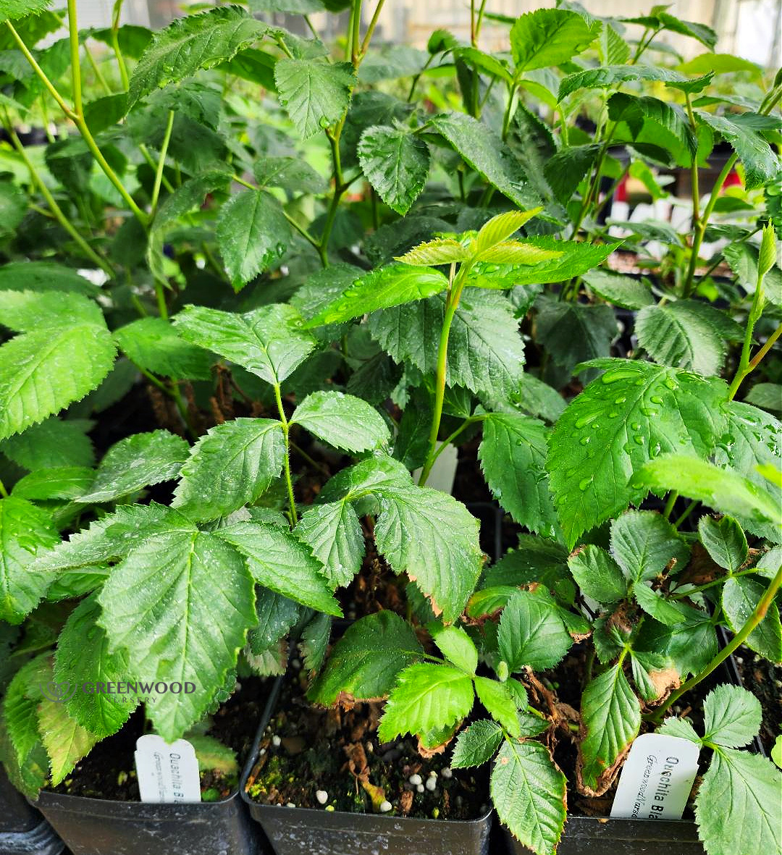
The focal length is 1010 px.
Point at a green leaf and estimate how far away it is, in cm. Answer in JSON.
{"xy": [179, 619], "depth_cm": 33.0}
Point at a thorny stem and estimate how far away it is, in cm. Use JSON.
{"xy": [287, 457], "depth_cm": 39.9}
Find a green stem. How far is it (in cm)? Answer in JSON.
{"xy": [442, 366], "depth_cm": 39.1}
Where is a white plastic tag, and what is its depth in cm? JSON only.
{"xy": [656, 778], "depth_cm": 40.1}
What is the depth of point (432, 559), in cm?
37.5
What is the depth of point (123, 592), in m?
0.33
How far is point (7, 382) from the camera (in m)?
0.42
